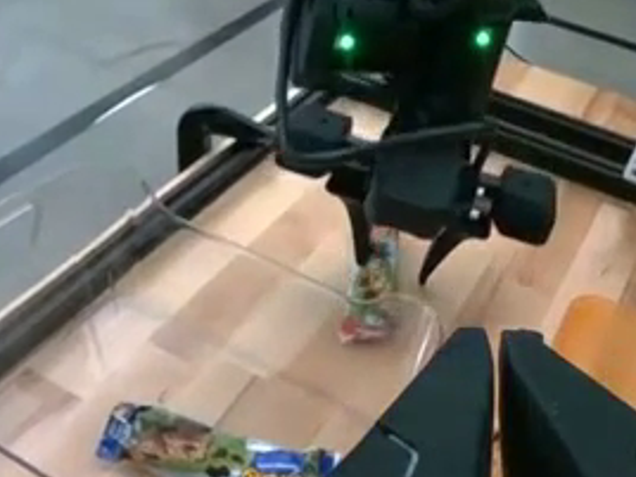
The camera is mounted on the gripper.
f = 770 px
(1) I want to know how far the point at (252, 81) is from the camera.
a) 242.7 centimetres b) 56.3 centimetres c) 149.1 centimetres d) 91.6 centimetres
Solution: a) 242.7 centimetres
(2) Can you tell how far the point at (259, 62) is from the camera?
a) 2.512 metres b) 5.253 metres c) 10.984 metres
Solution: a) 2.512 metres
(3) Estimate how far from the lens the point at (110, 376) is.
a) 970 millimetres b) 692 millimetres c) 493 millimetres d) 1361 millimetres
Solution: c) 493 millimetres
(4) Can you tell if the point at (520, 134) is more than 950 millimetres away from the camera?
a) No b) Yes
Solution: a) No
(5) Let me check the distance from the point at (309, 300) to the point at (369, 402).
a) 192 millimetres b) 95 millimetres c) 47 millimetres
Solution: b) 95 millimetres
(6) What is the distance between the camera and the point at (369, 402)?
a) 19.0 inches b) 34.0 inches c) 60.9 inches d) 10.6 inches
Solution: a) 19.0 inches
